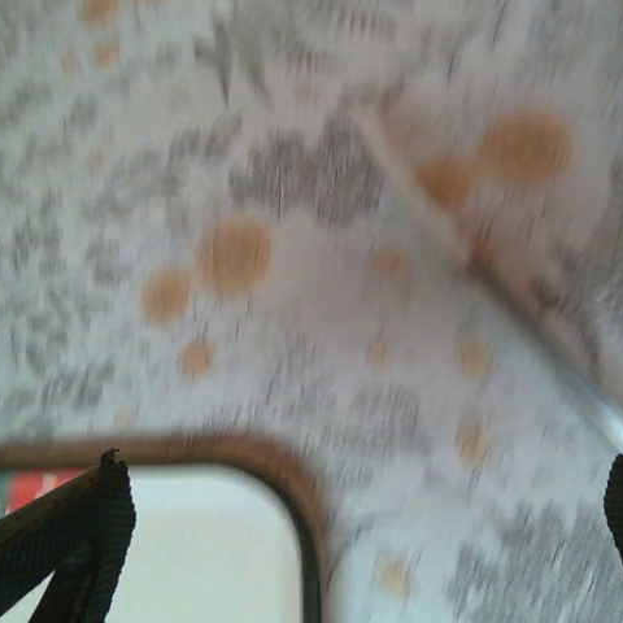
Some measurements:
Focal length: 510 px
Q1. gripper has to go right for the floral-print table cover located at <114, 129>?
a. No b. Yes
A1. a. No

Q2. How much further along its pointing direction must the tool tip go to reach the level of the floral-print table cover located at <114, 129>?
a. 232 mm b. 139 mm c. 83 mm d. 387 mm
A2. a. 232 mm

